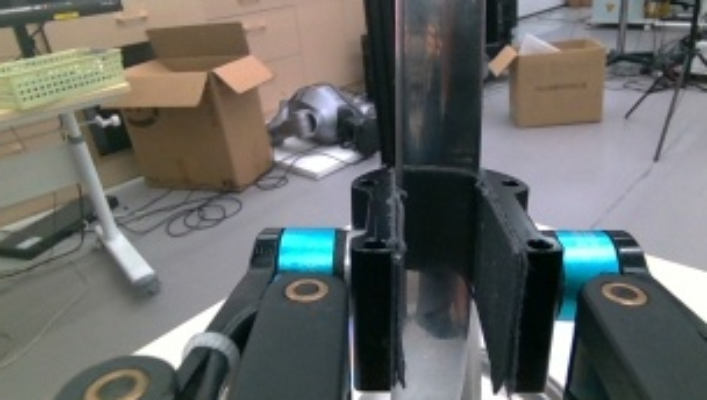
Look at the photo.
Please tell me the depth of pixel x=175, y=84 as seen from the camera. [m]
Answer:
About 1.957 metres.
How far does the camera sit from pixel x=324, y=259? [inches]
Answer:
Close to 3.5 inches.
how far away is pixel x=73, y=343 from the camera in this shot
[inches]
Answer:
Roughly 55.4 inches.
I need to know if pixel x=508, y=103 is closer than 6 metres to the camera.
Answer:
Yep
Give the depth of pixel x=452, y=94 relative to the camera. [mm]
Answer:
The depth is 96 millimetres.
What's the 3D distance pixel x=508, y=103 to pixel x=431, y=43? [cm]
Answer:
Around 302.2 centimetres.
